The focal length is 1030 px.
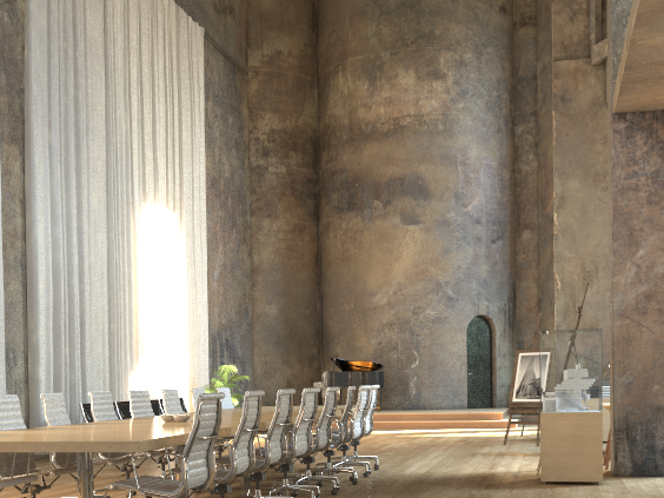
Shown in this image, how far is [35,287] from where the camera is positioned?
1484 centimetres

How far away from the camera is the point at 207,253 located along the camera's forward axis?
2304cm

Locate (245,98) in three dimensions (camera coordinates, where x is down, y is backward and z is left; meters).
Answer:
(-3.69, -26.66, 2.18)

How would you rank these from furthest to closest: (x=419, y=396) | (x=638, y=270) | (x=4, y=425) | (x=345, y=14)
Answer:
(x=345, y=14) → (x=419, y=396) → (x=638, y=270) → (x=4, y=425)

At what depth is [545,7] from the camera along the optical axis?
88.0ft

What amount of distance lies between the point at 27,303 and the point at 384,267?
12.1 m

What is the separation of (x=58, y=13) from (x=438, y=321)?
12370mm

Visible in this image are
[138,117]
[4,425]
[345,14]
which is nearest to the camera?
[4,425]

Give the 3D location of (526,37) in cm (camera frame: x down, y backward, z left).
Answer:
(-519, -2743, -484)

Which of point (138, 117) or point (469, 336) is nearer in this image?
point (138, 117)

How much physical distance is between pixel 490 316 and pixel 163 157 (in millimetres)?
9574

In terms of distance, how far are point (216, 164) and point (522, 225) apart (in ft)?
26.5

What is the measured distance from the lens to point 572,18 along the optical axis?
61.8ft

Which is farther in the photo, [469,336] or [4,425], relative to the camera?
[469,336]

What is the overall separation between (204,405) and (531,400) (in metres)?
11.0

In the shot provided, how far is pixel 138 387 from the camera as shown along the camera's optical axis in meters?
18.2

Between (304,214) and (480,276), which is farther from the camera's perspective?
(304,214)

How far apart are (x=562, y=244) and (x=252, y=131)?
10.8 meters

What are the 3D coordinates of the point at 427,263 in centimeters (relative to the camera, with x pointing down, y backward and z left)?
(37, -2532, -230)

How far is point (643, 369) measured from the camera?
11115mm

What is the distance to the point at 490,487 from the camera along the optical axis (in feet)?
32.9

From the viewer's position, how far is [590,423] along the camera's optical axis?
33.7 ft

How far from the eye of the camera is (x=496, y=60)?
26643 mm
